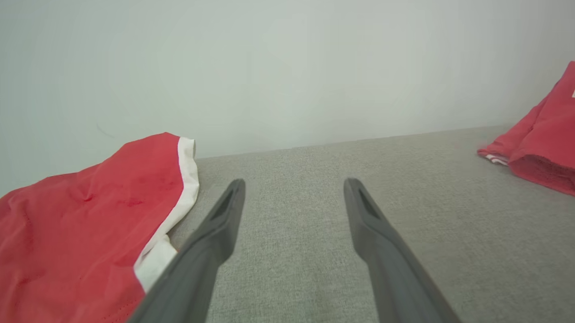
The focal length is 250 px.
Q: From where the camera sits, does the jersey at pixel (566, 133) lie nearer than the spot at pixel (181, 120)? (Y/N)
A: Y
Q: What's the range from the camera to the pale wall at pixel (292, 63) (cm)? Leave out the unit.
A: 48
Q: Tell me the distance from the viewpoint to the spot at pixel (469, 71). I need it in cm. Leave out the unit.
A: 52
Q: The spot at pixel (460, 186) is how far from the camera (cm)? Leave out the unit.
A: 25
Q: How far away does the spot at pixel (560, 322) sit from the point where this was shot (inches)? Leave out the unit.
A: 5
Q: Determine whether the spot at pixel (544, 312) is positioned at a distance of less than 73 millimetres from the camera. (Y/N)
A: N
